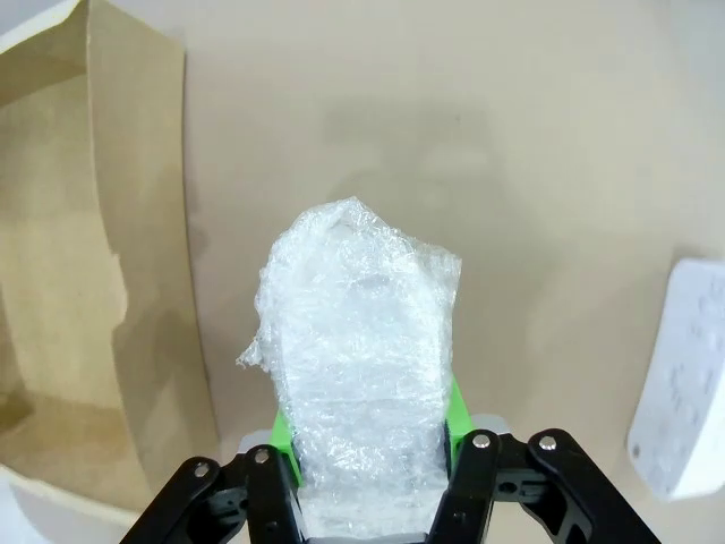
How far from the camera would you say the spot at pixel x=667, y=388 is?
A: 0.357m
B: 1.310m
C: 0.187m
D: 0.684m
C

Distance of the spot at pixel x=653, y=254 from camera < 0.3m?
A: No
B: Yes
B

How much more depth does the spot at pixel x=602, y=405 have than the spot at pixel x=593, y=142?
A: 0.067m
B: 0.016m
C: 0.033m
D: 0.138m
C

